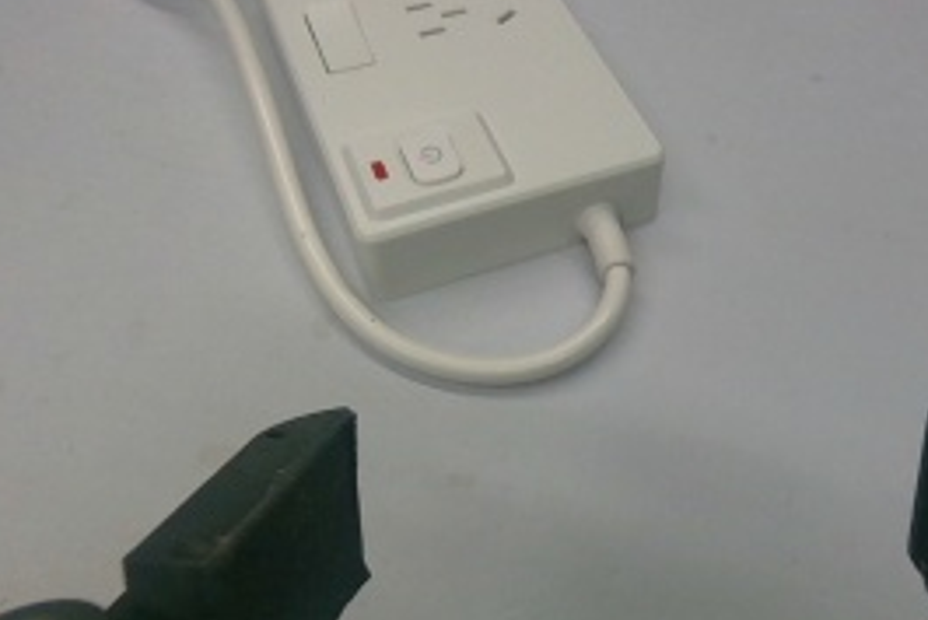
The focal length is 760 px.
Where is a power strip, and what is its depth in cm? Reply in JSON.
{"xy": [478, 124], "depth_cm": 20.6}
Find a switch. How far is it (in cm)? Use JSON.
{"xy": [435, 166], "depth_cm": 19.6}
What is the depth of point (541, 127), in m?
0.209
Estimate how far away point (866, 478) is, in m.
0.190
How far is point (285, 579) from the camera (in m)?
0.077
